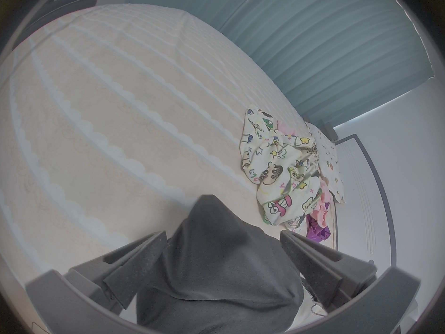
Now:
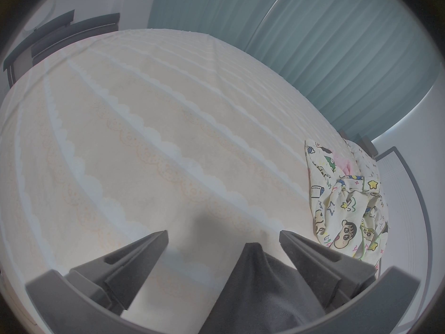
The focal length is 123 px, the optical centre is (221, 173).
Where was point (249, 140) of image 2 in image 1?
[189, 95]
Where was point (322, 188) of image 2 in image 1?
[250, 136]
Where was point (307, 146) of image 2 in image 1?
[248, 109]
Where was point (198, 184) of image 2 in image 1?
[143, 115]
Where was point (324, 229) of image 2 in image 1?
[249, 164]
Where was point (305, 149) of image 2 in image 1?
[246, 111]
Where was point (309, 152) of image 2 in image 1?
[248, 113]
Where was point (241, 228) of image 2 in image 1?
[170, 144]
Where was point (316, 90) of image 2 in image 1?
[285, 75]
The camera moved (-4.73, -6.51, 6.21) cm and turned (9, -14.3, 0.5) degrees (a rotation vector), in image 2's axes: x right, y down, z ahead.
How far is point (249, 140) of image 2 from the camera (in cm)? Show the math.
In image 1: (189, 95)
Lens distortion: too large to triangulate
Depth ≈ 17.3 cm
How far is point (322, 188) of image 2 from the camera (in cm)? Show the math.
In image 1: (250, 136)
Lens distortion: too large to triangulate
Depth ≈ 16.9 cm
